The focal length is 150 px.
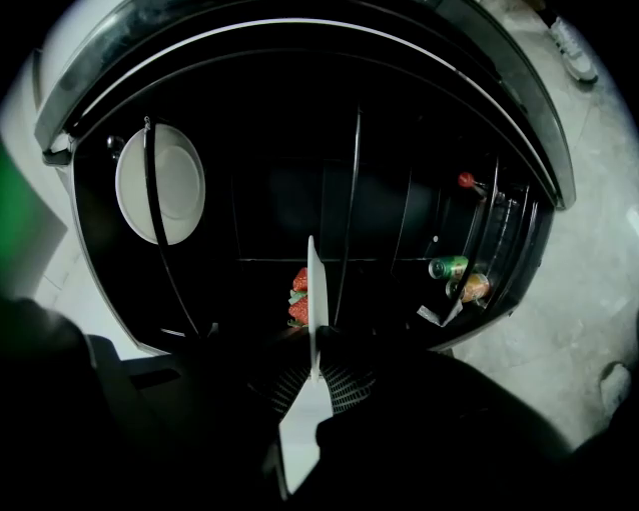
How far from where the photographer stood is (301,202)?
1.138ft

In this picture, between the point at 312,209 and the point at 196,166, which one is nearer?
the point at 196,166

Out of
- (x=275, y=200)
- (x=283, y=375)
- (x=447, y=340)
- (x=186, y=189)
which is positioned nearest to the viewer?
(x=283, y=375)

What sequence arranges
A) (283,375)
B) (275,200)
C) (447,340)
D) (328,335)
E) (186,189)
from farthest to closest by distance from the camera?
(275,200)
(447,340)
(186,189)
(328,335)
(283,375)

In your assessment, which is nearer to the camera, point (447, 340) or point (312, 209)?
point (447, 340)

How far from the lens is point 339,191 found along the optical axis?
33.8cm

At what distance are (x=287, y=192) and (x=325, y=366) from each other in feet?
1.11

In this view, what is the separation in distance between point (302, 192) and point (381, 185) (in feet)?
0.69

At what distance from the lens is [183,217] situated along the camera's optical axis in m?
0.17

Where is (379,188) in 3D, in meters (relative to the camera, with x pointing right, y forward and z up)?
(0.161, 0.373, 0.181)

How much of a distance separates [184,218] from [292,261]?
277 millimetres

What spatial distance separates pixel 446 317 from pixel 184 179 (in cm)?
50.1

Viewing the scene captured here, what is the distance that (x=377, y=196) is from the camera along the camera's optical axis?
0.38 metres

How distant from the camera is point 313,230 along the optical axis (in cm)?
37.7

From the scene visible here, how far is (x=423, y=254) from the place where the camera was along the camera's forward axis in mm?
492

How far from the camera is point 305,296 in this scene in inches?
6.18

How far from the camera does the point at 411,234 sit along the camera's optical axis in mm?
448

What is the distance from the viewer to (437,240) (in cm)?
47.1

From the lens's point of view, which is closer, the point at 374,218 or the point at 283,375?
the point at 283,375

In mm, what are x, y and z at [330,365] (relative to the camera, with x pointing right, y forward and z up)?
(7, 92, -77)

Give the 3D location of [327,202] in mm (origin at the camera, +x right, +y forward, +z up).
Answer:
(18, 349, 127)

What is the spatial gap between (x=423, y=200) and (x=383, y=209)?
15.0cm

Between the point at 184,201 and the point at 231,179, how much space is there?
0.552 ft
